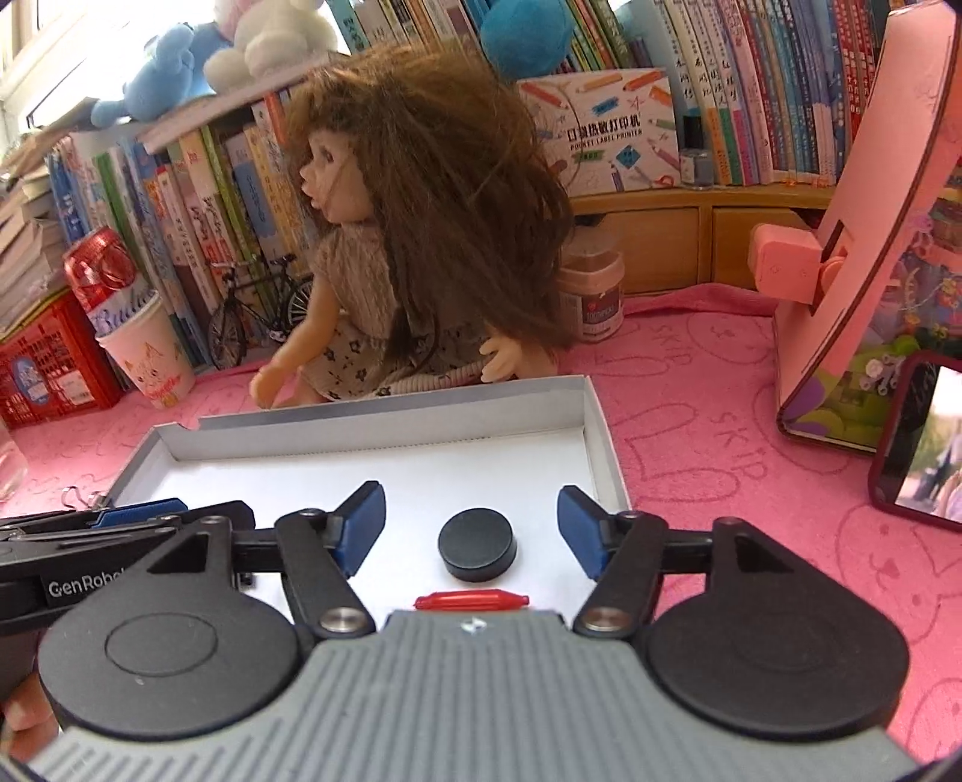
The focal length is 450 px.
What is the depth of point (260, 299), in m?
0.38
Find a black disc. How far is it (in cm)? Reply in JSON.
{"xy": [475, 541], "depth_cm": 18.4}
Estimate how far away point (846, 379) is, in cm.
16.6
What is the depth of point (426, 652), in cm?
5.0
